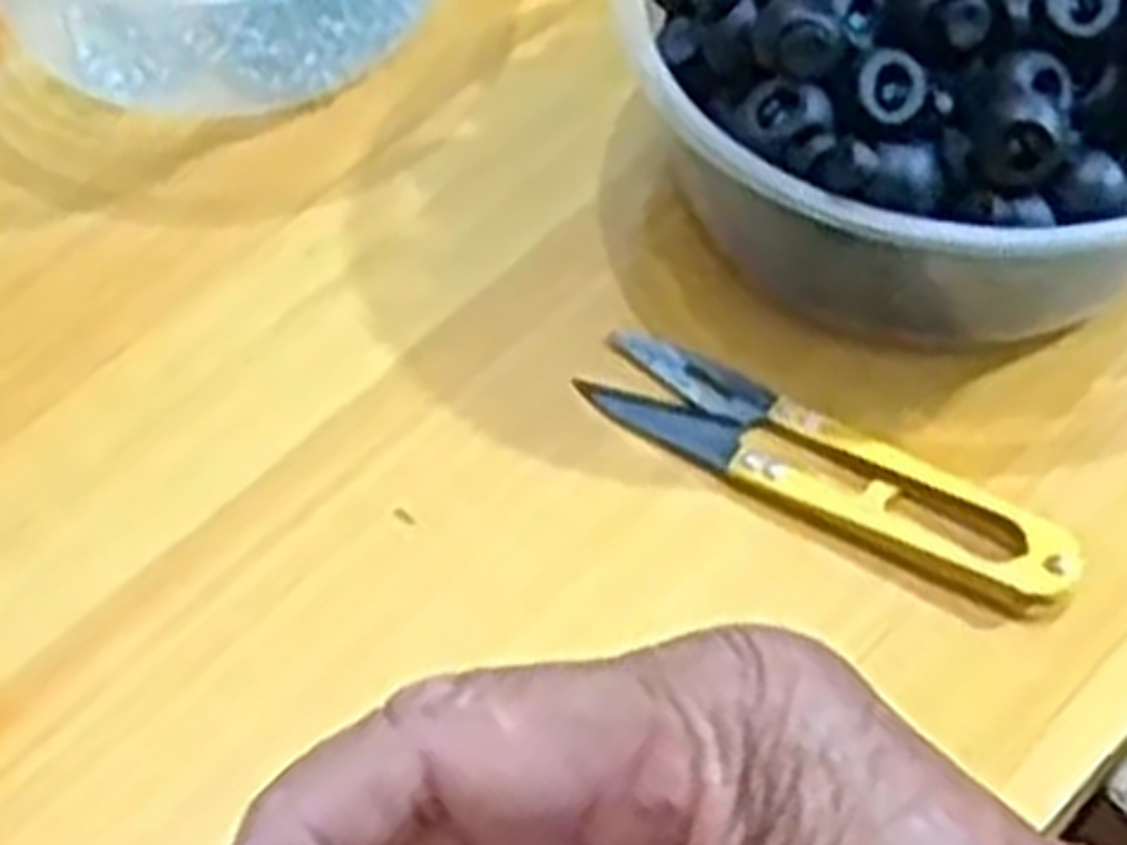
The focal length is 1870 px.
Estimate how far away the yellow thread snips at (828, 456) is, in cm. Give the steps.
Edge pixels: (576, 379), (1055, 609)
Physical span ≈ 10.9 cm
Span in pixels = √((1055 − 576)² + (609 − 379)²) = 531 px
Depth = focal length × physical span / span in pixels = 1870 × 10.9 / 531 = 38.4 cm
